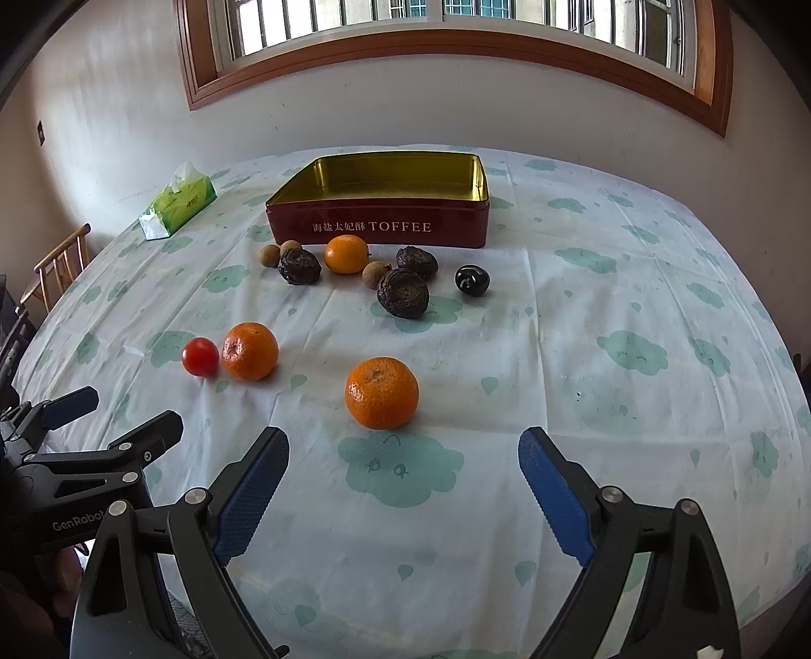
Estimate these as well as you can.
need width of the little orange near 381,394 My estimate is 4.1 cm.
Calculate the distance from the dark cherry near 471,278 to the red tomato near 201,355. About 21.6 cm apart.
